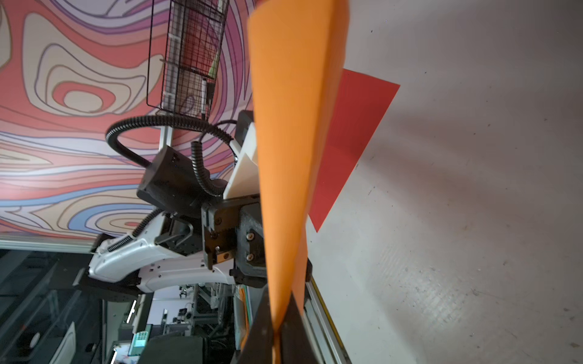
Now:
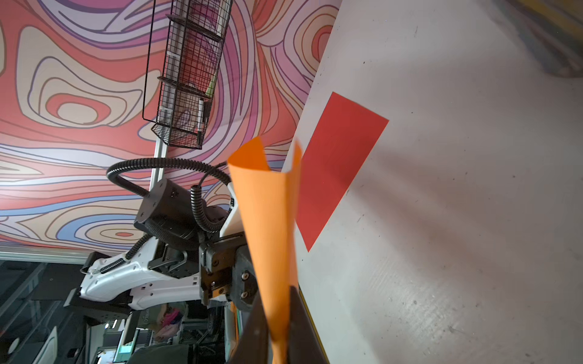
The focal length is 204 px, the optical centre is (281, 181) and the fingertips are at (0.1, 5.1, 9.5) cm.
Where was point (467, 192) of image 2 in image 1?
[490, 144]
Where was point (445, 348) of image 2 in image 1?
[469, 313]
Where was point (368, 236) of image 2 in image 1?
[381, 207]
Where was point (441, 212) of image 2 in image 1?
[462, 170]
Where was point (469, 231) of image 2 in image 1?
[494, 186]
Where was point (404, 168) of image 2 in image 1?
[419, 131]
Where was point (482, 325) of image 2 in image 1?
[511, 284]
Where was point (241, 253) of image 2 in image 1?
[245, 211]
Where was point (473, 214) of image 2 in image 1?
[498, 167]
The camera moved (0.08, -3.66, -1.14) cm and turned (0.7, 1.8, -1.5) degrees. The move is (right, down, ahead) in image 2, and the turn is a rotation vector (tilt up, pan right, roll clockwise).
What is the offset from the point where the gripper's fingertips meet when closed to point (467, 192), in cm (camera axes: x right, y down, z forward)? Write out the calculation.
Match in image 1: (490, 144)
Lens distortion: small, but non-square pixels can throw off triangulation
Estimated depth ≈ 21.9 cm
Right of the camera ≈ 20.0 cm
Down from the camera ≈ 1.0 cm
Offset = (right, down, depth) − fingertips = (20.0, 1.0, 21.9) − (0.1, 5.1, 9.5) = (19.9, -4.1, 12.4) cm
If I closed now, would that point be between the fingertips? no
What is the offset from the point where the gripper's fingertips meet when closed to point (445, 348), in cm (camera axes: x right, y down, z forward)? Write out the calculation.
Match in image 1: (469, 313)
Lens distortion: small, but non-square pixels can throw off triangulation
Estimated depth ≈ 20.9 cm
Right of the camera ≈ 16.9 cm
Down from the camera ≈ 16.0 cm
Offset = (right, down, depth) − fingertips = (16.9, 16.0, 20.9) − (0.1, 5.1, 9.5) = (16.8, 10.9, 11.4) cm
If I closed now, would that point be between the fingertips? no
